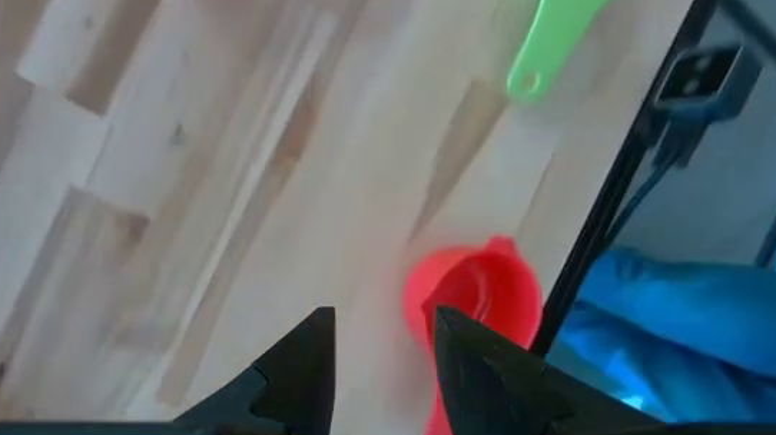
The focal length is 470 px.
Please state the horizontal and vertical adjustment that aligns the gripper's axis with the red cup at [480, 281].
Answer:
right: 7.4 centimetres and down: 6.6 centimetres
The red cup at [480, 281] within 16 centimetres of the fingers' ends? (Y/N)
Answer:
N
